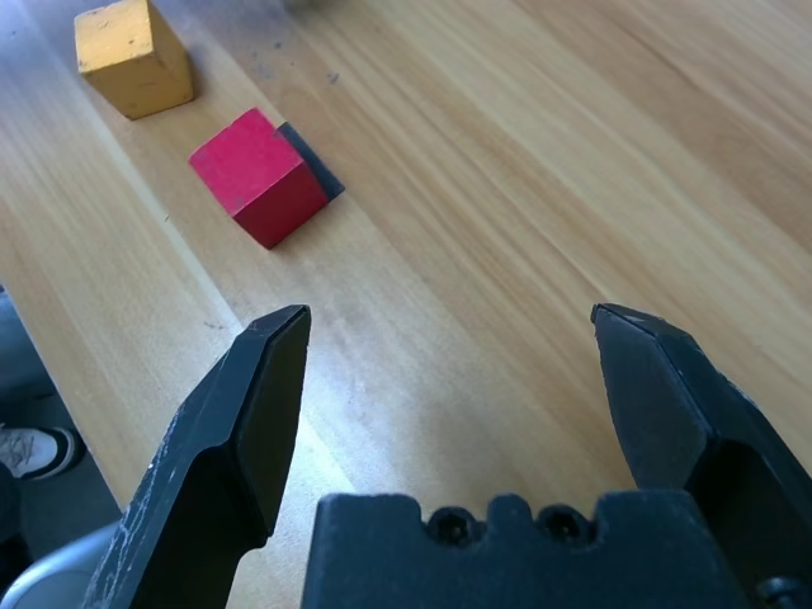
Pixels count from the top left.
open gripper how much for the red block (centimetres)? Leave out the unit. 5.4
